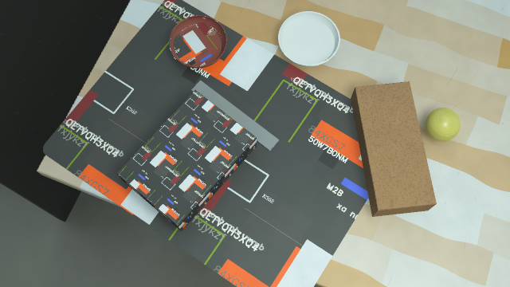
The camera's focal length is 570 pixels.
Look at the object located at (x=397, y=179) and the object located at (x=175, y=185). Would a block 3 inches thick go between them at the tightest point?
Yes
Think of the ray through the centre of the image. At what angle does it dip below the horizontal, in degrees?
71
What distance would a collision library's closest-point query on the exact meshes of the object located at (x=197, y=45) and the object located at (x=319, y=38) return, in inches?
4
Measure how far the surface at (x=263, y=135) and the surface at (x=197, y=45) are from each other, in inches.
8
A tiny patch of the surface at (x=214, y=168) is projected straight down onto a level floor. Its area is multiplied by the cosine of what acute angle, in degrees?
0
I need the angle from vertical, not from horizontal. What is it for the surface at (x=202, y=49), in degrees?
90
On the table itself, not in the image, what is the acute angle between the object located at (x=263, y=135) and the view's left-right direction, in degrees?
39
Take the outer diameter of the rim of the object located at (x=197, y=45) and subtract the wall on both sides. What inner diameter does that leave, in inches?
4
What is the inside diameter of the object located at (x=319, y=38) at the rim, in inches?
4
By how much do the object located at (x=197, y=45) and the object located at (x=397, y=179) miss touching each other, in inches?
9
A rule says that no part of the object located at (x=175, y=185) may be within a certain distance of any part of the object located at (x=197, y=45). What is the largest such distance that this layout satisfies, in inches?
2
